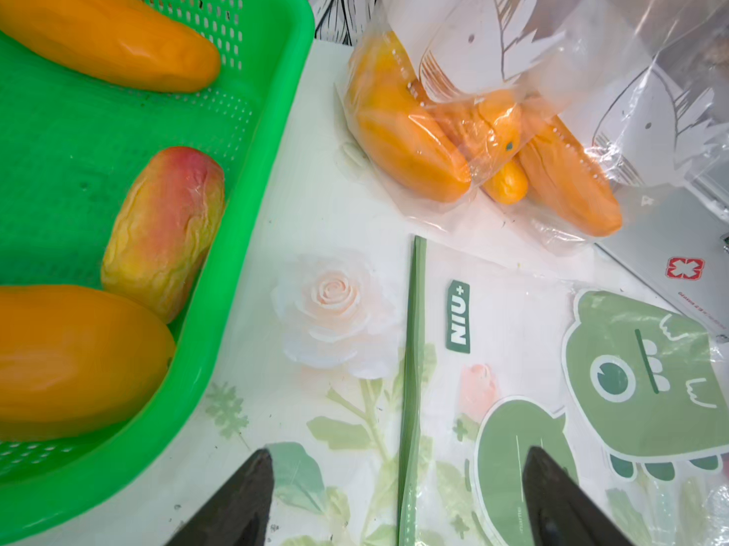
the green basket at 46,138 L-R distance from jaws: 26.7 centimetres to the left
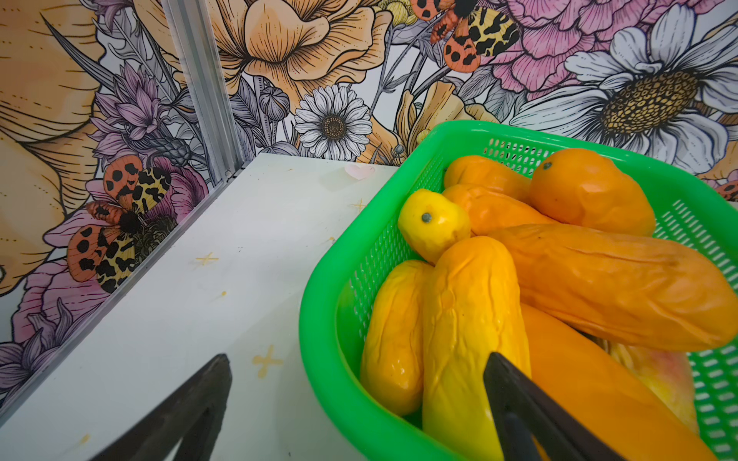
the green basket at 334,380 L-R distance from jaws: 1.1 centimetres to the left
